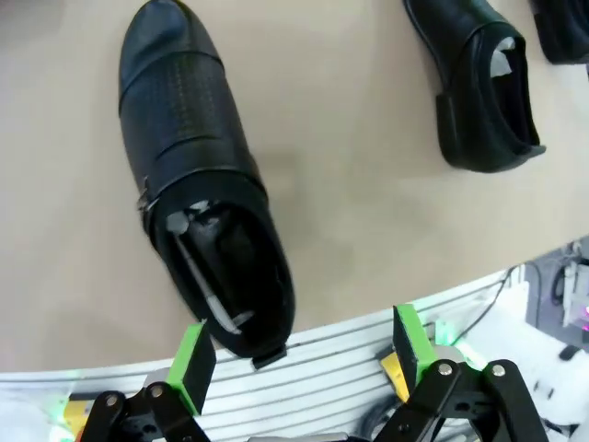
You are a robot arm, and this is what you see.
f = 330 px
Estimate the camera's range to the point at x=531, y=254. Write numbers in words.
thirty-seven centimetres
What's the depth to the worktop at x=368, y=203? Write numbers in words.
thirty centimetres
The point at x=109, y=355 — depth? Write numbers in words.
twenty-six centimetres
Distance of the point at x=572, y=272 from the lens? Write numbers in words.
one hundred sixty-seven centimetres
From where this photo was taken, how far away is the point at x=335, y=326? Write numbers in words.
forty-six centimetres
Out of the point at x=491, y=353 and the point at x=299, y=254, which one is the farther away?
the point at x=491, y=353
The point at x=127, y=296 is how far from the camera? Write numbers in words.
twenty-six centimetres
